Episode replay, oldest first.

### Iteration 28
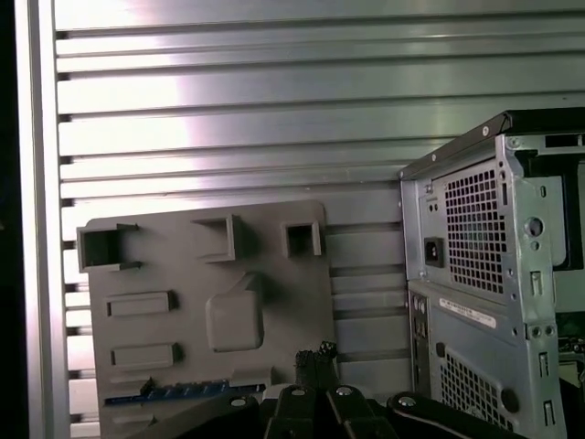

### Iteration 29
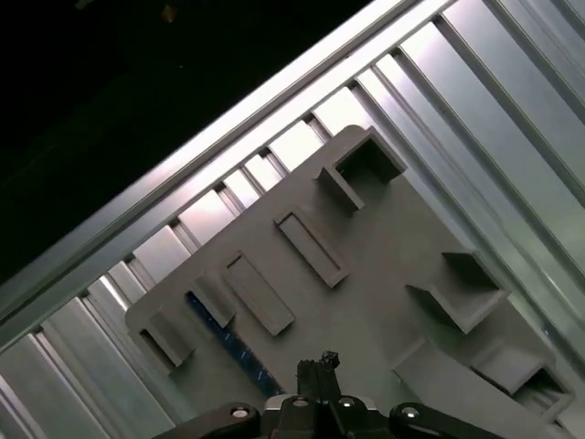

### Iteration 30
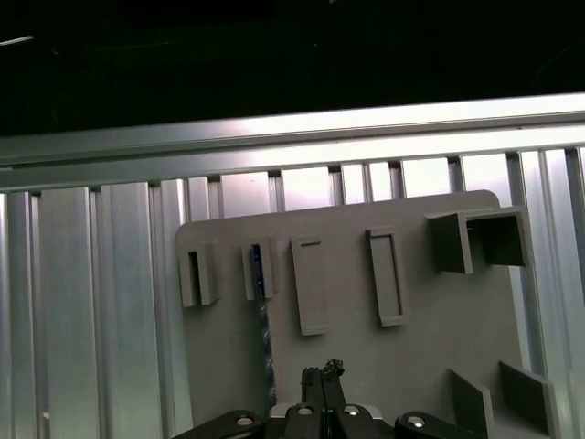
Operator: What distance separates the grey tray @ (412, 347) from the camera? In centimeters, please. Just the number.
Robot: 22.4
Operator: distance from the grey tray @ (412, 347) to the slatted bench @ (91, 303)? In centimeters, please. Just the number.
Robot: 20.4
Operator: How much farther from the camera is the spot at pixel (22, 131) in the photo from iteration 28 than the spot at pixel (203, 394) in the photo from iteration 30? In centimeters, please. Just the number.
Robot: 11.0
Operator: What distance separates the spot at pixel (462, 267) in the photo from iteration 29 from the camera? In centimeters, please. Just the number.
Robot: 23.0
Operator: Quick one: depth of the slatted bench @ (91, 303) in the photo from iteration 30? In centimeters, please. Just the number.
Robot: 22.9
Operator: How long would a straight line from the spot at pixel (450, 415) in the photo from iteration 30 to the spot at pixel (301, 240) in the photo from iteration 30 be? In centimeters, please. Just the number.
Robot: 14.3
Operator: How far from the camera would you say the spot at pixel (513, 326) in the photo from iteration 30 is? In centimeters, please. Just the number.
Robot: 22.6
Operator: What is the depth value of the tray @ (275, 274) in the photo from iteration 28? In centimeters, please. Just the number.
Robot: 32.9
